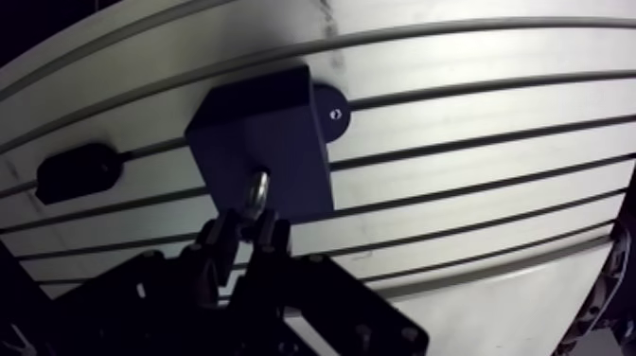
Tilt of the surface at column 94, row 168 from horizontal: 12 degrees
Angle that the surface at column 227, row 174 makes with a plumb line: 89 degrees
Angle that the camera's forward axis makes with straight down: 35 degrees
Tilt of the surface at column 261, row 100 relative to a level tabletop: 89 degrees
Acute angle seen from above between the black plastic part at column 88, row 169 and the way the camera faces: 85 degrees
